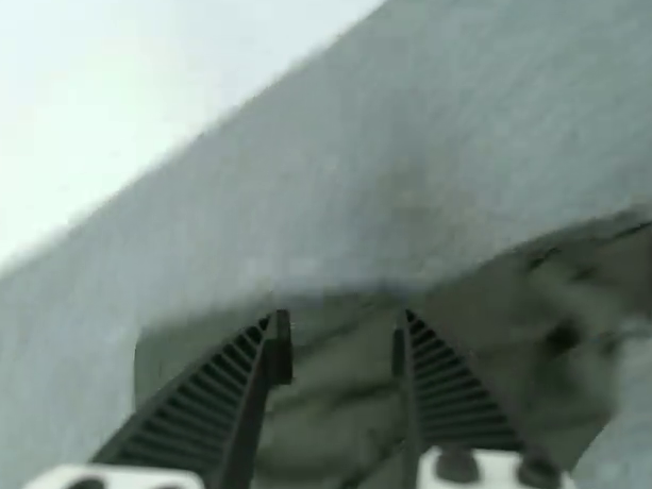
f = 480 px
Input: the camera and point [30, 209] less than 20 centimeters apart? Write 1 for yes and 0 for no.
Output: 0
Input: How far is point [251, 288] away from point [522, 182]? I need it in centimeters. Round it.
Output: About 21 centimeters apart.
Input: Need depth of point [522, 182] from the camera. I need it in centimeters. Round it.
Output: 34 centimeters from the camera.
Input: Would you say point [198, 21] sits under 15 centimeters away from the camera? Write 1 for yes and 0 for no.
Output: 0
